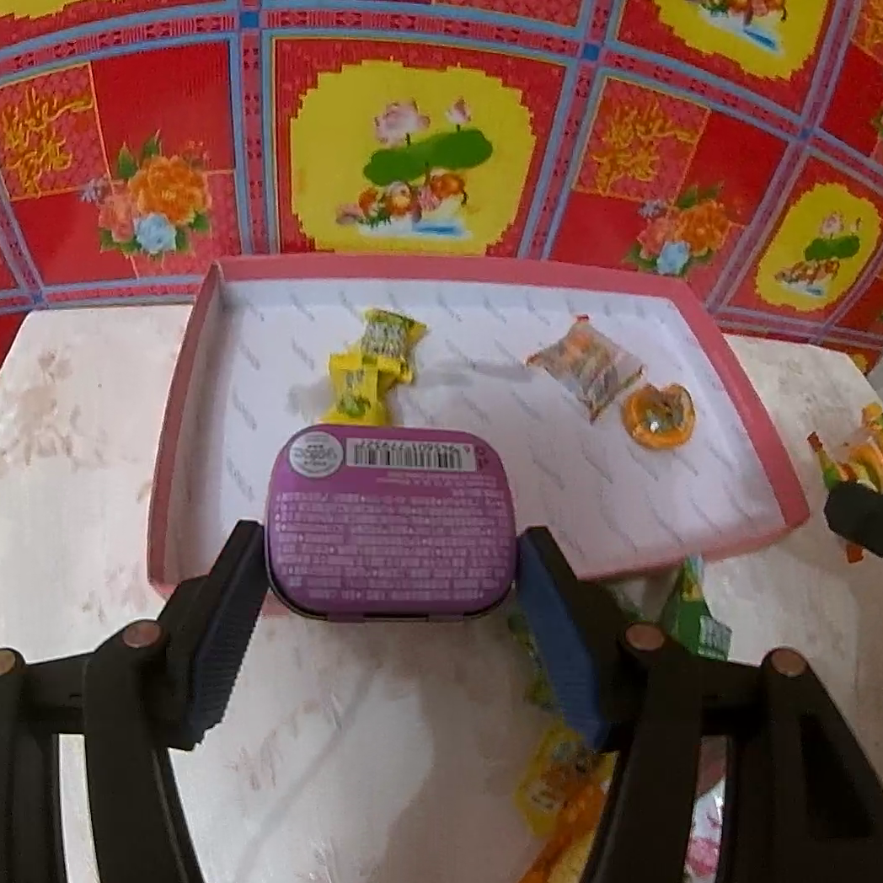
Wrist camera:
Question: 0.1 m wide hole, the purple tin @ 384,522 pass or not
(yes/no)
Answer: Yes.

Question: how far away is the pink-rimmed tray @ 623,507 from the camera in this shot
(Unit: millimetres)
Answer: About 212 mm.

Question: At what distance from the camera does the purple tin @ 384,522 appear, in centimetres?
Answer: About 11 cm.

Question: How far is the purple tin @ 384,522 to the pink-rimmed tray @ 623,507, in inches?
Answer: About 6 in.

